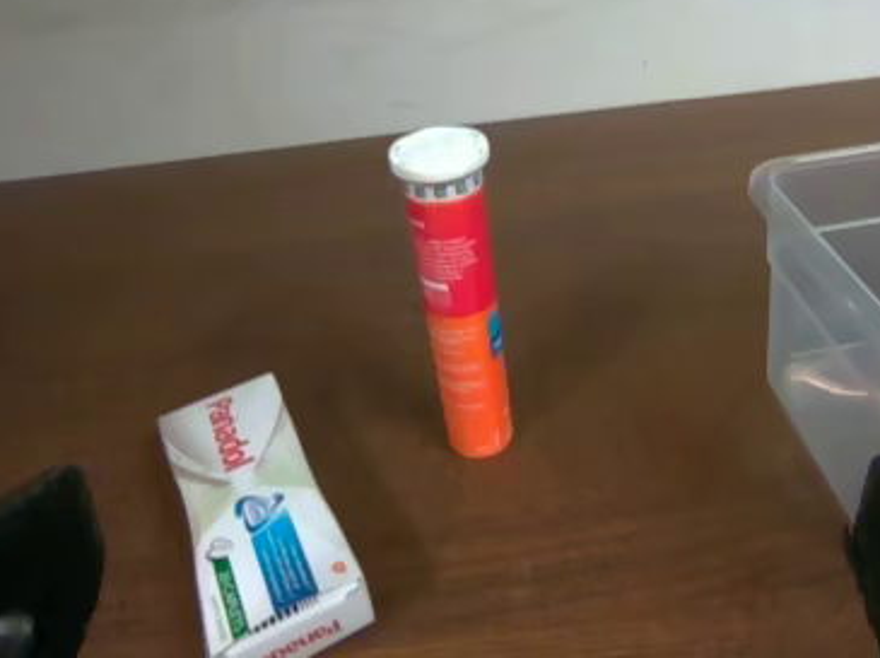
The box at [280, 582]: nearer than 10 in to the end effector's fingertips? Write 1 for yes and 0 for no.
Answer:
1
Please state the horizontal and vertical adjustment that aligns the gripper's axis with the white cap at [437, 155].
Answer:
0.6 in left, then 0.9 in down
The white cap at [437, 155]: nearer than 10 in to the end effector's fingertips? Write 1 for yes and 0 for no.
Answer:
1
